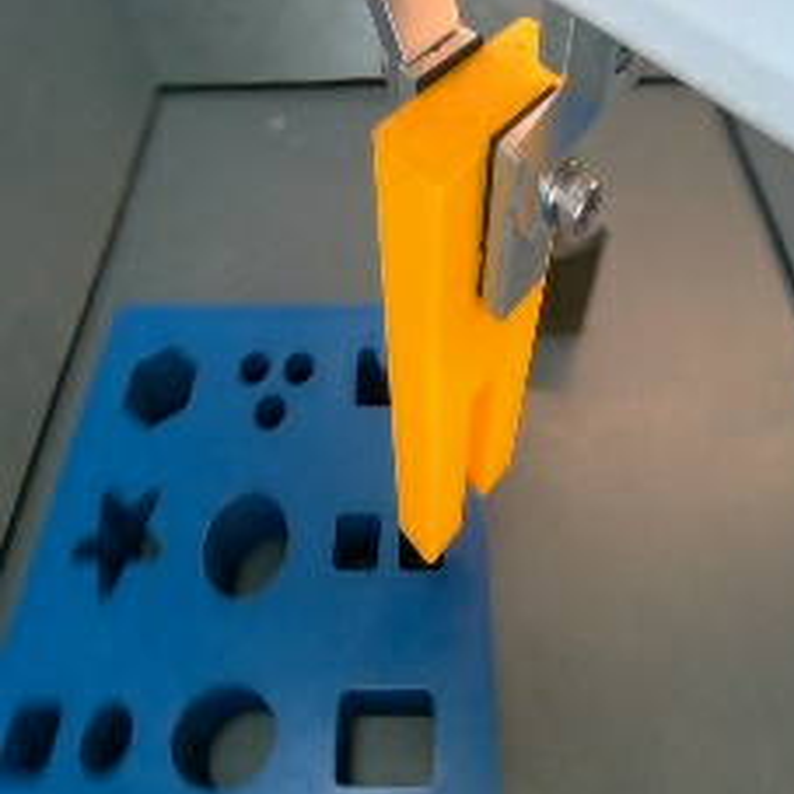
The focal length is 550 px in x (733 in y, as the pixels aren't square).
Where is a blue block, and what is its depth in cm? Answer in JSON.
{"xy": [208, 438], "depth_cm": 30.3}
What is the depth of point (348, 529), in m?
0.29
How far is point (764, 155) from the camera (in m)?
0.47
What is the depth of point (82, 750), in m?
0.24
